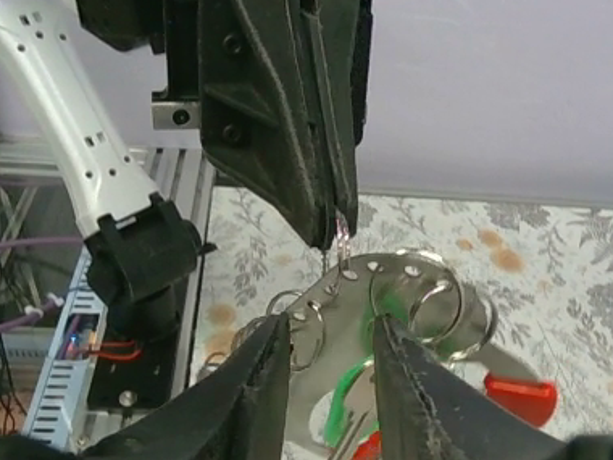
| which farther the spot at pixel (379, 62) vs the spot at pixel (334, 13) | the spot at pixel (379, 62) |
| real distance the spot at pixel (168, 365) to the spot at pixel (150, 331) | 3.6 centimeters |
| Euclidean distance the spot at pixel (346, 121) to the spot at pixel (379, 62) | 63.1 centimeters |
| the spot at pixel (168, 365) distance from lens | 59.0 centimeters |
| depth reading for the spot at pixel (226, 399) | 9.2 centimeters |
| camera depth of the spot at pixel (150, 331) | 59.7 centimeters |
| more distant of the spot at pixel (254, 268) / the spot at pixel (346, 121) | the spot at pixel (254, 268) |
